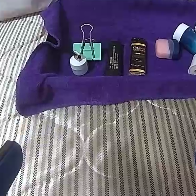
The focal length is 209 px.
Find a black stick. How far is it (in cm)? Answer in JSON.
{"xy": [115, 58], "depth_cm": 29.5}
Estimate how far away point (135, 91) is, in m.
0.253
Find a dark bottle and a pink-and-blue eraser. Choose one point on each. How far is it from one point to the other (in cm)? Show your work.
Dark bottle: pixel (138, 56), depth ~ 30.0 cm
Pink-and-blue eraser: pixel (166, 49), depth ~ 30.2 cm
Offset across the image ~ 4.5 cm
Depth offset = 30.2 - 30.0 = 0.2 cm
Total distance = sqrt(offset across the image**2 + depth offset**2) = sqrt(4.5**2 + 0.2**2) = 4.5 cm
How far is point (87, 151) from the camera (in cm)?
22.4
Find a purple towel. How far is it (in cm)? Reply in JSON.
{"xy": [146, 85], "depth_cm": 24.7}
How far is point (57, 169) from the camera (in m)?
0.209
